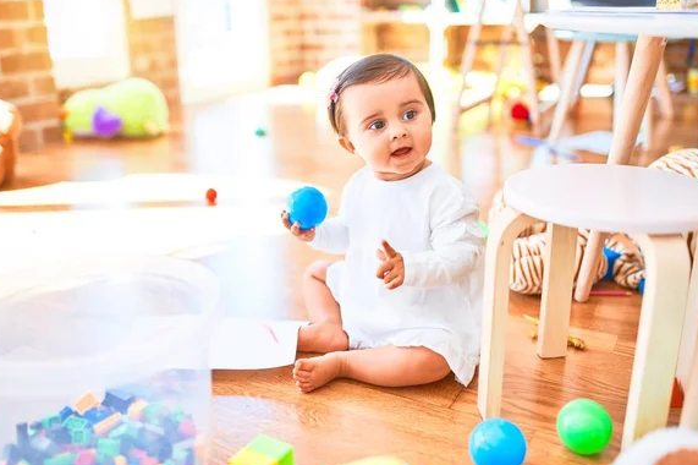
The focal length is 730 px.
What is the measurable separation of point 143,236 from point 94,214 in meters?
0.24

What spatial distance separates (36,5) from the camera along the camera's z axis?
2.49 m

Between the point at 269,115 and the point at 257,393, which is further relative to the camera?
the point at 269,115

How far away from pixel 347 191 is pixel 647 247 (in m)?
0.48

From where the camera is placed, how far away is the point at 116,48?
2924 millimetres

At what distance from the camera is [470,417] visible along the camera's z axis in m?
0.95

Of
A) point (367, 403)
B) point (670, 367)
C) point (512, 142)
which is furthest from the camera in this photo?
point (512, 142)

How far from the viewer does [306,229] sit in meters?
1.09

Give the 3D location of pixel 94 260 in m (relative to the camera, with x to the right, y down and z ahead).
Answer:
(-0.33, 0.04, 0.94)

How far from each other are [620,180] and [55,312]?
74cm

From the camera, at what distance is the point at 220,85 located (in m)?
3.64

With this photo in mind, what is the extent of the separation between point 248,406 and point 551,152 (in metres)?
1.62

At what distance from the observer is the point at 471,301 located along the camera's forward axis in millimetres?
1073

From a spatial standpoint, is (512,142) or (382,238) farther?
(512,142)

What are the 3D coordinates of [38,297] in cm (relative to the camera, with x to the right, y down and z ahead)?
(-40, 8, 93)

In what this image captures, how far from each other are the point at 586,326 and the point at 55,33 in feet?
7.70

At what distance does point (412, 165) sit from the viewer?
1032 mm

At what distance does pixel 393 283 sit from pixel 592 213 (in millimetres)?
278

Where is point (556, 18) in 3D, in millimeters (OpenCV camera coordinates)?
(269, -276, 950)

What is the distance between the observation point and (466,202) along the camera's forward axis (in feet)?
3.33

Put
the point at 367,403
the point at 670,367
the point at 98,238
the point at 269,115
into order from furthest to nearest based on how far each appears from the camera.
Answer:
1. the point at 269,115
2. the point at 98,238
3. the point at 367,403
4. the point at 670,367

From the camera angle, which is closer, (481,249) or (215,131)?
(481,249)

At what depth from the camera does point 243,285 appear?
137cm
